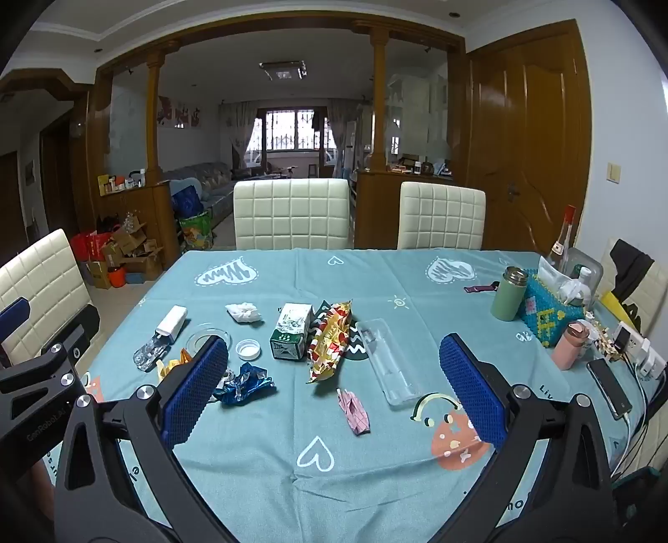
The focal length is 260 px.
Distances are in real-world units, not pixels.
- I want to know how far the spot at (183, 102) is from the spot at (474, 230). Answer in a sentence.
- The actual distance between the spot at (183, 102) and the spot at (474, 230) is close to 4687mm.
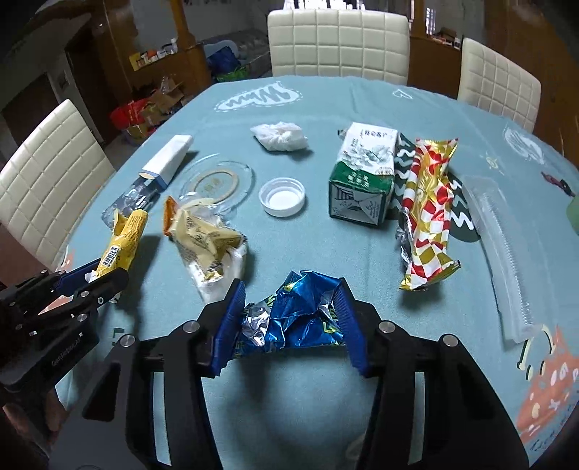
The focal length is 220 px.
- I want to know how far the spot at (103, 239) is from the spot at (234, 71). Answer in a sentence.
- The actual distance between the spot at (103, 239) and the spot at (234, 71) is close to 2608mm.
